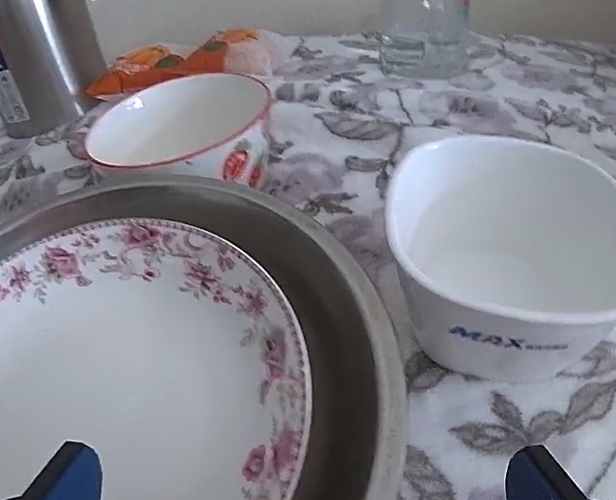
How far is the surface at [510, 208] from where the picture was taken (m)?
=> roughly 0.231 meters
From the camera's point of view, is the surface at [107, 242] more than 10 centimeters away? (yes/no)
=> yes
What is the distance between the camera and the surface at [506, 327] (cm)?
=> roughly 15.1 centimeters
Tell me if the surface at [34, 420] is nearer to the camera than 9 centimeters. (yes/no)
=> no
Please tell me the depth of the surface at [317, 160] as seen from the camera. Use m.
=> roughly 0.322 meters
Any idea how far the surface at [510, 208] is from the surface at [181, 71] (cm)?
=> roughly 30.2 centimeters
